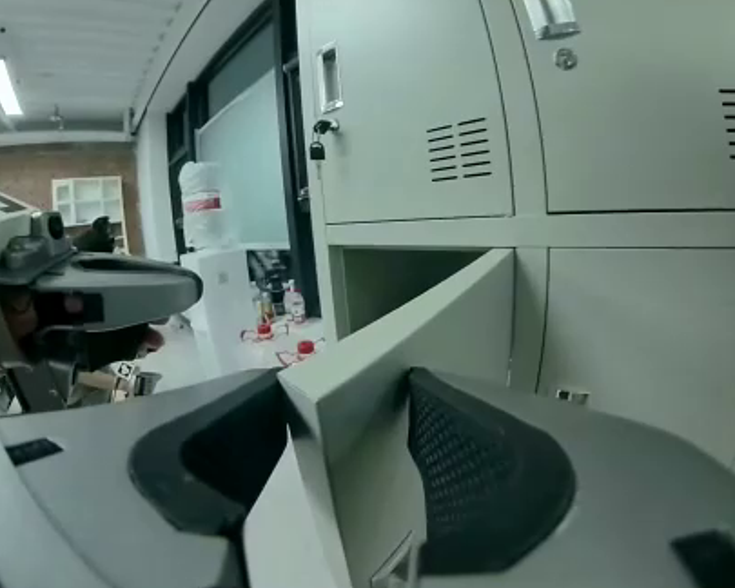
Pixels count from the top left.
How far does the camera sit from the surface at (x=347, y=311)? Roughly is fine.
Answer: 46 centimeters, roughly.
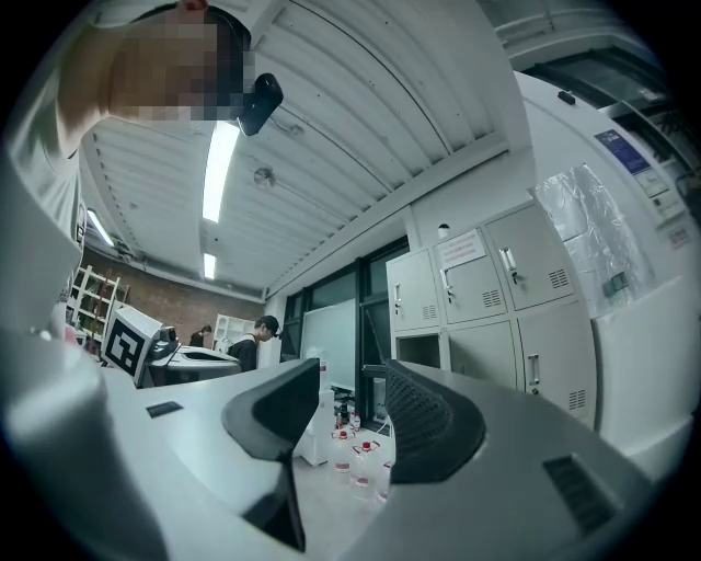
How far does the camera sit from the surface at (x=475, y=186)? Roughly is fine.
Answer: 111 centimeters, roughly.
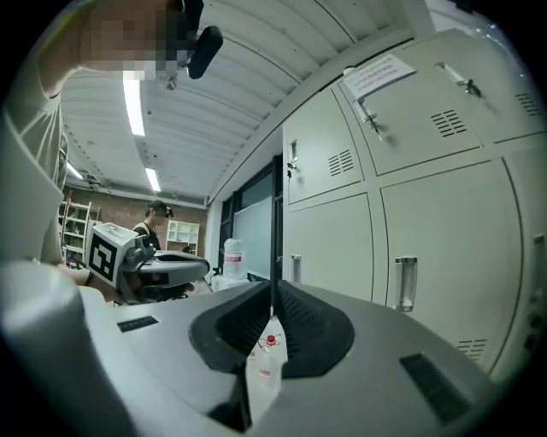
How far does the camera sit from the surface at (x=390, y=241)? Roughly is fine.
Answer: 21 centimeters, roughly.
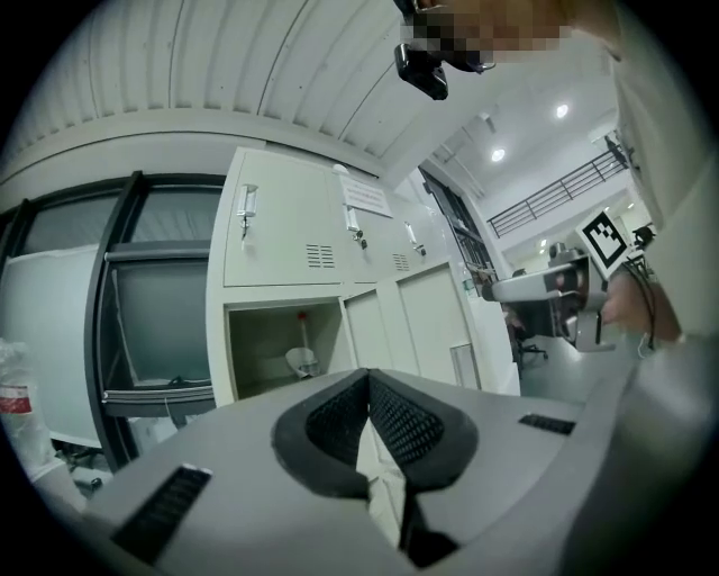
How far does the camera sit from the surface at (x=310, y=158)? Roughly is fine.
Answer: 117 centimeters, roughly.
